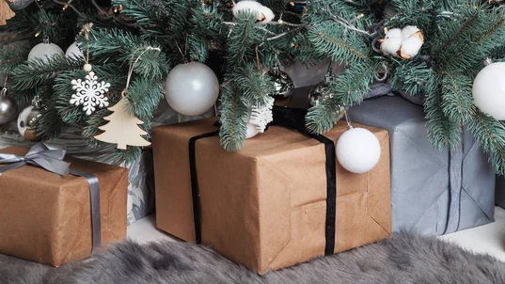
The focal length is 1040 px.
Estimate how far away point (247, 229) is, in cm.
143.8
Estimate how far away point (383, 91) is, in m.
1.614
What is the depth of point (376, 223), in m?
1.527
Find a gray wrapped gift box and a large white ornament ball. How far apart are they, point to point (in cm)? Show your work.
Gray wrapped gift box: at (430, 171), depth ~ 155.6 cm
Large white ornament ball: at (501, 90), depth ~ 138.8 cm
Difference across the image ~ 13.9 cm
Depth difference = 155.6 - 138.8 = 16.8 cm
Distance = sqrt(difference across the image**2 + depth difference**2) = sqrt(13.9**2 + 16.8**2) = 21.8 cm
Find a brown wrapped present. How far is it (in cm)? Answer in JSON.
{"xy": [267, 194], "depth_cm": 142.2}
